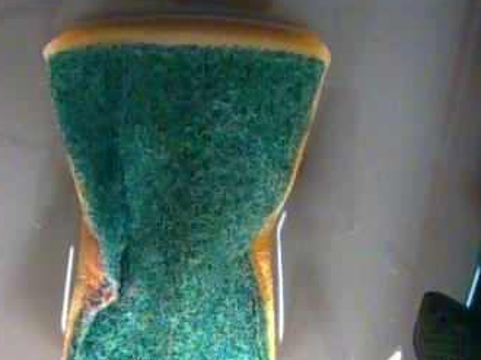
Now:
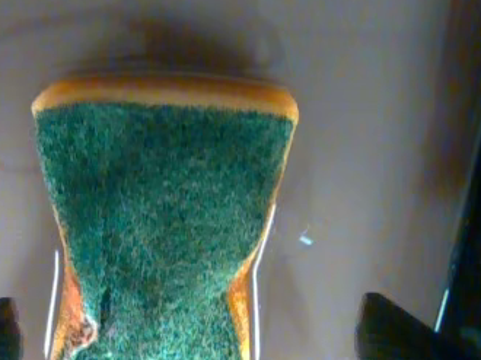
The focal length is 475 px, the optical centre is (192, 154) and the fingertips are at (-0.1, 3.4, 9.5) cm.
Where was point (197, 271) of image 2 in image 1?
[221, 225]
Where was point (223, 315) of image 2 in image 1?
[247, 274]
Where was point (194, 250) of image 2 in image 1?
[218, 202]
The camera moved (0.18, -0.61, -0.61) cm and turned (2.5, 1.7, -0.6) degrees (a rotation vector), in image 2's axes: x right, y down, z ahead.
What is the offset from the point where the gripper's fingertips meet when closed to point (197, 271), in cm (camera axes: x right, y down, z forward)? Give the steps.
Match in image 1: (221, 225)
Lens distortion: small
Without the rotation = (221, 225) rotated by (-2.5, -1.7, 0.6) degrees = (206, 246)
Shift in y = 246 - 271 = -25 px
Pixels from centre = 246 - 154 = 92 px
Depth = (focal length * move down - pixels from centre * move ahead) / shift = (475 * (-0.61) - 92 * (-0.61)) / (-25) = (-289.75 - (-56.12)) / (-25) = -233.63 / (-25) = 9.3 cm
Right of the camera = (x - centre x) * depth / focal length = (197 - 192) * 9.3 / 475 = 0.1 cm
Down from the camera = (y - centre y) * depth / focal length = (271 - 154) * 9.3 / 475 = 2.3 cm
From the fingertips = (right, down, depth) - fingertips = (0.1, 2.3, 9.3) - (-0.1, 3.4, 9.5) = (0.2, -1.1, -0.2) cm
Between the fingers? maybe
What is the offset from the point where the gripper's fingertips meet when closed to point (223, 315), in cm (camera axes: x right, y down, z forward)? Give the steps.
Match in image 1: (247, 274)
Lens distortion: small
Without the rotation = (247, 274) rotated by (-2.5, -1.7, 0.6) degrees = (232, 296)
Shift in y = 296 - 315 = -19 px
Pixels from centre = 296 - 154 = 142 px
Depth = (focal length * move down - pixels from centre * move ahead) / shift = (475 * (-0.61) - 142 * (-0.61)) / (-19) = (-289.75 - (-86.62)) / (-19) = -203.13 / (-19) = 10.7 cm
Right of the camera = (x - centre x) * depth / focal length = (223 - 192) * 10.7 / 475 = 0.7 cm
Down from the camera = (y - centre y) * depth / focal length = (315 - 154) * 10.7 / 475 = 3.6 cm
From the fingertips = (right, down, depth) - fingertips = (0.7, 3.6, 10.7) - (-0.1, 3.4, 9.5) = (0.8, 0.2, 1.2) cm
Between the fingers? maybe
